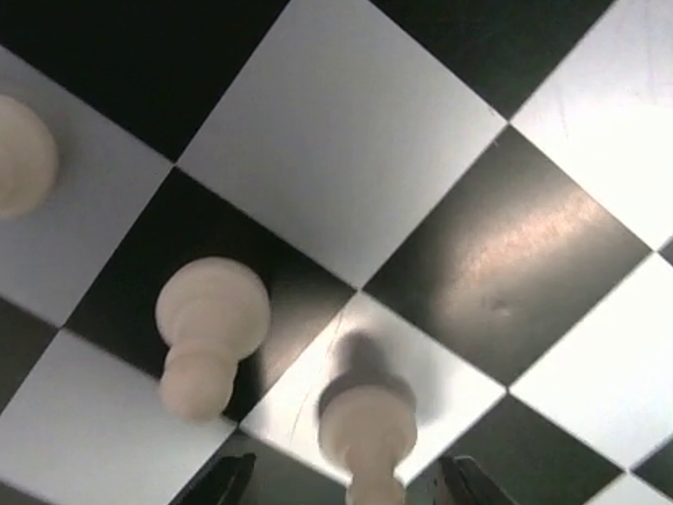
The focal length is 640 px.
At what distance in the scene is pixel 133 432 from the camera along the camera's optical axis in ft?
0.34

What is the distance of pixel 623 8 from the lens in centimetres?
7.9

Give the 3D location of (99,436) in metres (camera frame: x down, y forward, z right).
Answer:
(0.030, 0.103, -0.039)

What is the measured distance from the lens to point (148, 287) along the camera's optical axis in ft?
0.30

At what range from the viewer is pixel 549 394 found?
0.341 feet

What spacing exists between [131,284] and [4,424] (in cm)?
3.5

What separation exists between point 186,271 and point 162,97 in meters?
0.02

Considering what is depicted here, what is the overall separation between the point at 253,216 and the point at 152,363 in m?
0.03

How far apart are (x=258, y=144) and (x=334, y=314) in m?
0.03

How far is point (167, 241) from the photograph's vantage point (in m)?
0.09

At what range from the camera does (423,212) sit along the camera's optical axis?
3.50 inches

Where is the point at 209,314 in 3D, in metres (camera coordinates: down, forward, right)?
(0.008, 0.083, -0.017)

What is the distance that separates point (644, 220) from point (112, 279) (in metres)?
0.08

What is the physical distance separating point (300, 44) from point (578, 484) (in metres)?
0.09

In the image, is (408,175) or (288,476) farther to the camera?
(288,476)

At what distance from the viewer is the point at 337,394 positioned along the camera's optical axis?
10.2 cm

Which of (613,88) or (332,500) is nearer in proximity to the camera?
(613,88)

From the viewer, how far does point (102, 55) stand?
7.8 centimetres

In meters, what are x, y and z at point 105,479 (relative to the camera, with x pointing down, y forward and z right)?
(0.039, 0.107, -0.039)

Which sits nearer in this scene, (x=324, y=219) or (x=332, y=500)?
(x=324, y=219)

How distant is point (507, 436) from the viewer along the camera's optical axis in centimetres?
10.7
